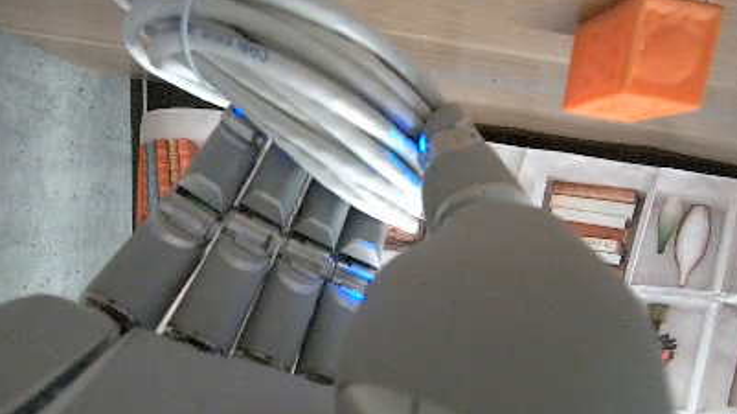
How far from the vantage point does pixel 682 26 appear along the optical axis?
0.27 metres

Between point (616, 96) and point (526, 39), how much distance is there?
3.86 inches

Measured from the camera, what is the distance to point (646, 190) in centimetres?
68.8

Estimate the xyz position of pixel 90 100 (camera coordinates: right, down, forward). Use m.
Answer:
(-0.481, -0.168, 0.684)

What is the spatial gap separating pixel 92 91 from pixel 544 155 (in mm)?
755

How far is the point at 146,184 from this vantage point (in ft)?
1.90

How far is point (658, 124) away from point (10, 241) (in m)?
0.84

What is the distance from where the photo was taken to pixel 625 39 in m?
0.27

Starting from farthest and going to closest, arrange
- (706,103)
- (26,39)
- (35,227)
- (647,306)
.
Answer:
1. (647,306)
2. (35,227)
3. (26,39)
4. (706,103)

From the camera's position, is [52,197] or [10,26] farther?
[52,197]

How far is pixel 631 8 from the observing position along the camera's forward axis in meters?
0.27

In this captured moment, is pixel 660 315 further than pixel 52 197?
Yes

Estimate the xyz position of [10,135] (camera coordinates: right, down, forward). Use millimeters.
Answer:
(-462, -85, 495)

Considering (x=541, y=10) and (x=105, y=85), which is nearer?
(x=541, y=10)

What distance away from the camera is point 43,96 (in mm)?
558

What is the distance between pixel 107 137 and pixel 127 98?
11.0cm

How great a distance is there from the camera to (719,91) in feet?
1.34

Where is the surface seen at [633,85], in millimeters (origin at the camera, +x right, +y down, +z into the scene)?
(153, -63, 264)

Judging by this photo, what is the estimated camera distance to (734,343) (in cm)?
74.1

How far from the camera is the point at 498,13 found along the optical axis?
306 mm

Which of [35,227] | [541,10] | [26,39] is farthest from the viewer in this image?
[35,227]

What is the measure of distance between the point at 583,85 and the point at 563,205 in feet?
1.41

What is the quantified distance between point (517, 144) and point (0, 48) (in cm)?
71.1
